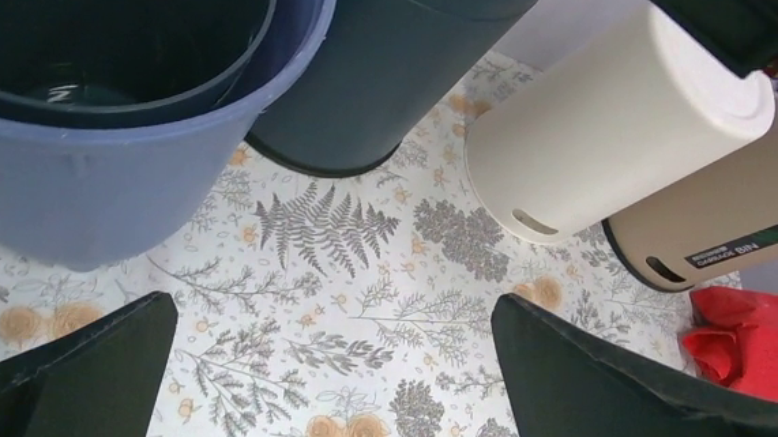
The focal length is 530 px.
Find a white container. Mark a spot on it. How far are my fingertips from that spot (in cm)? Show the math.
Where the fingertips would meet: at (331, 304), depth ≈ 14.9 cm
White container: at (643, 108), depth ≈ 45.3 cm
Forward = object depth - fingertip depth = 45.3 - 14.9 = 30.4 cm
Right of the fingertips ≈ 26.2 cm
Down from the fingertips ≈ -13.1 cm
Straight-line distance = √(forward² + right² + down²) = √(30.4² + 26.2² + (-13.1)²) = 42.2 cm
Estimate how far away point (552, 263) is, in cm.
64.2
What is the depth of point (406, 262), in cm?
55.8
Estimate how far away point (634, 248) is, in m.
0.676
